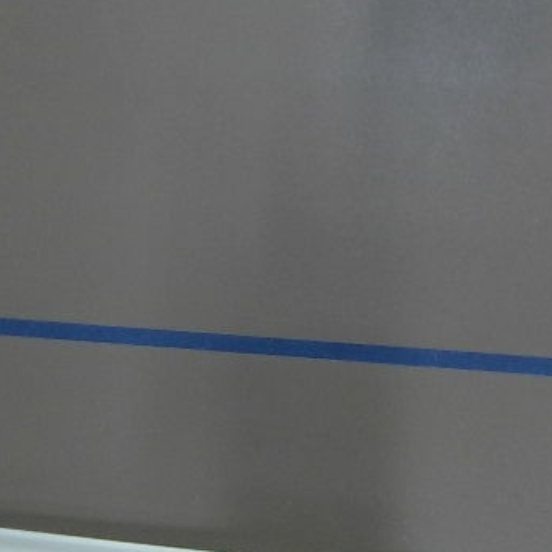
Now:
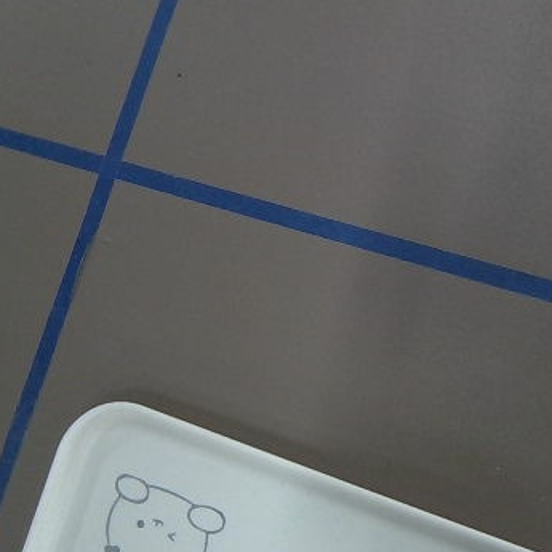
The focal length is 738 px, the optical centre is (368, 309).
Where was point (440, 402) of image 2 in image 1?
[232, 459]
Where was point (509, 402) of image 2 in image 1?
[287, 446]
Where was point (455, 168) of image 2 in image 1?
[205, 263]
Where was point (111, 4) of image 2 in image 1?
out of view
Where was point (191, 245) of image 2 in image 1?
out of view
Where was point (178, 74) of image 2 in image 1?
out of view
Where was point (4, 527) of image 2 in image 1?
out of view
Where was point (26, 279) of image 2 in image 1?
out of view
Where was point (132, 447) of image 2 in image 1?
out of view
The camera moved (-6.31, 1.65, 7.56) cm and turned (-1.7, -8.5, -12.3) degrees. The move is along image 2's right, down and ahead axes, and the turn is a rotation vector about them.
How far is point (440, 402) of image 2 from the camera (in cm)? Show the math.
Match in image 1: (232, 459)
Lens distortion: small
Corrected for the turn = (232, 459) rotated by (1.7, 8.5, 12.3) degrees = (317, 414)
Shift in x = 317 - 440 = -123 px
Pixels from centre = 317 - 368 = -51 px
Depth = (focal length · move right - pixels from centre · move ahead) / shift = (738 · (-6.31) - (-51) · 7.56) / (-123) = (-4656.78 - (-385.56)) / (-123) = -4271.22 / (-123) = 34.7 cm
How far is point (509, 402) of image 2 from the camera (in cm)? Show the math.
Match in image 1: (287, 446)
Lens distortion: small
Corrected for the turn = (287, 446) rotated by (1.7, 8.5, 12.3) degrees = (371, 414)
Shift in x = 371 - 509 = -138 px
Pixels from centre = 371 - 368 = 3 px
Depth = (focal length · move right - pixels from centre · move ahead) / shift = (738 · (-6.31) - 3 · 7.56) / (-138) = (-4656.78 - 22.68) / (-138) = -4679.46 / (-138) = 33.9 cm
